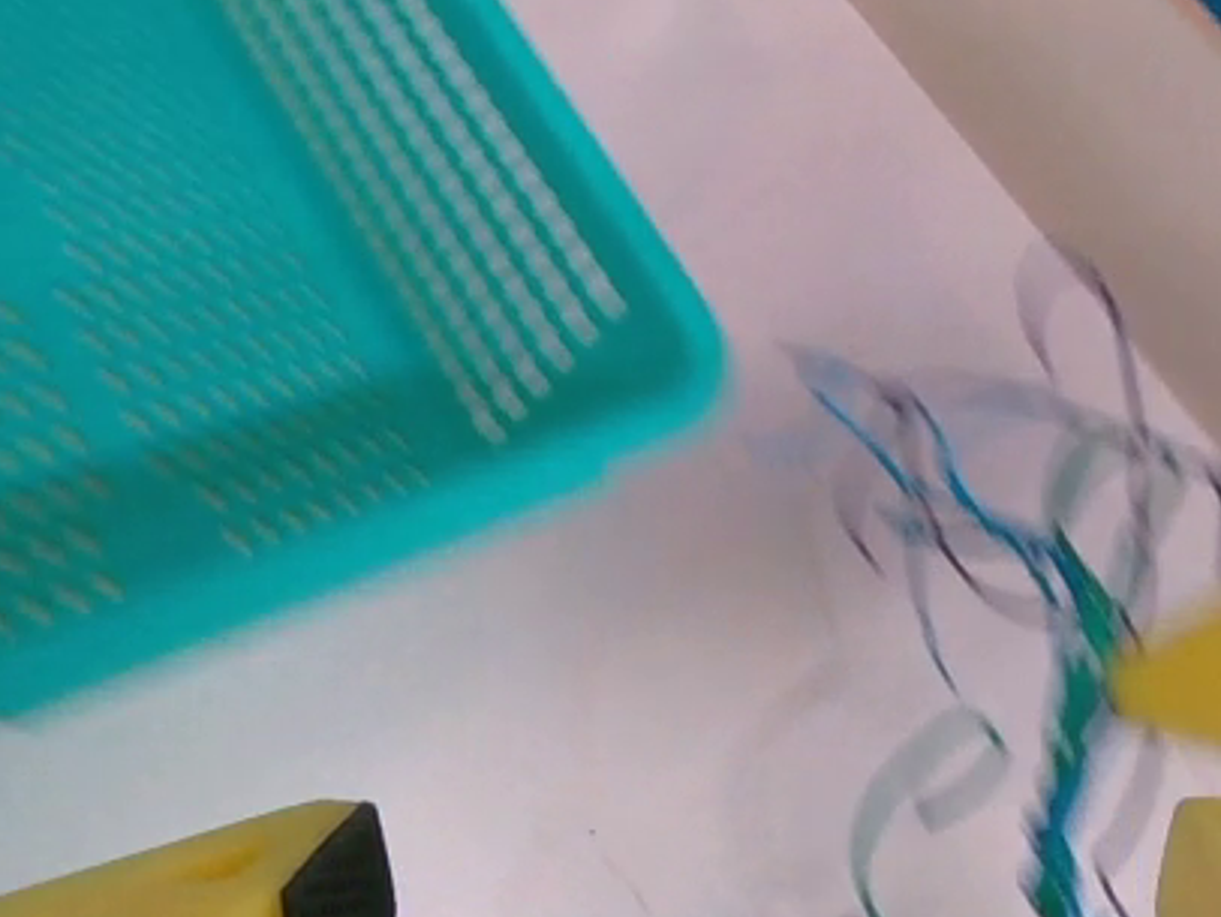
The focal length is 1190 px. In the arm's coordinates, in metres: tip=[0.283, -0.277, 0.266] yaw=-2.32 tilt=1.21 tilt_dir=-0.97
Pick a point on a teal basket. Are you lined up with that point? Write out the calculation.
Teal basket: pixel (227, 278)
Spot straight below the gripper: below the image
Gap right in the image: about -0.067 m
Gap up in the image: about 0.250 m
Image right, in the arm's axes = (cos(yaw), sin(yaw)) = (cos(-2.32), sin(-2.32)) = (-0.681, -0.732)
Image up, in the arm's axes = (-sin(yaw), cos(yaw)) = (0.732, -0.681)
Move = gap right * image right + gap up * image up = -0.067 * (-0.681, -0.732) + 0.250 * (0.732, -0.681) = (0.229, -0.121) m
New position = tip + move = (0.283, -0.277) + (0.229, -0.121) = (0.512, -0.398) m
Length of the move = sqrt(0.229^2 + (-0.121)^2) = 0.259 m
Lined up (within 0.02 m)? 0.259 >= 0.02, so no
